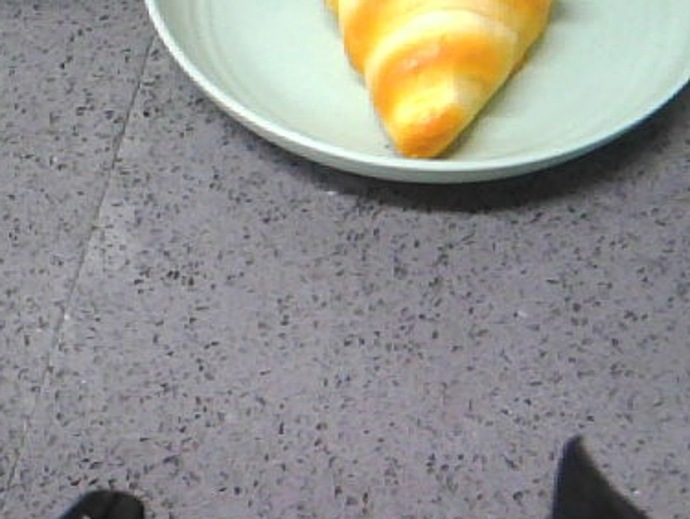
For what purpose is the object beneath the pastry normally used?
Serving or holding food
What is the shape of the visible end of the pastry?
Tapered to a blunt point
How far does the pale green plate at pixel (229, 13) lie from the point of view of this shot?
around 32.7 cm
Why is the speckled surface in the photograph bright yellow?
The speckled surface is not bright yellow; it is grey with dark flecks.
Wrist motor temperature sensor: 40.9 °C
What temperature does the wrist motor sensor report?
40.9 °C
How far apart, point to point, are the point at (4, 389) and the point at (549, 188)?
around 17.6 cm
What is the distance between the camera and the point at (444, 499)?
around 23.7 cm
